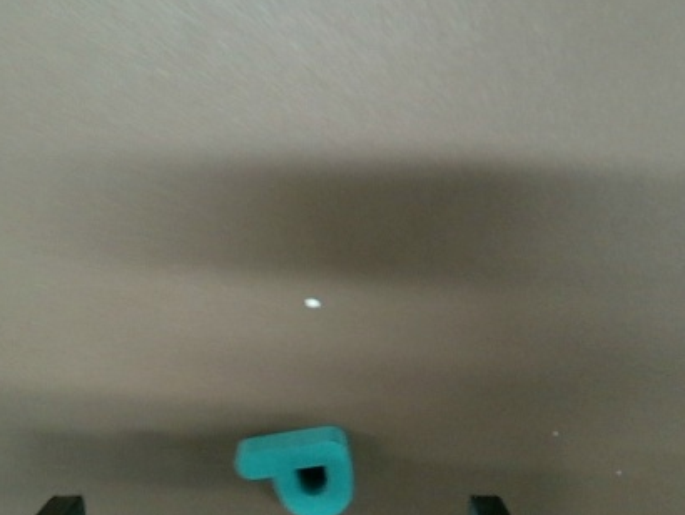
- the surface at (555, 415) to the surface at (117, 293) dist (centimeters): 13
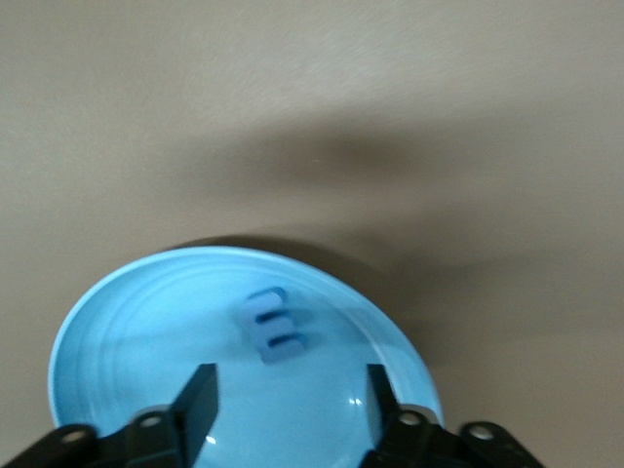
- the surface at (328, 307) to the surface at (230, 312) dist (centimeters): 5
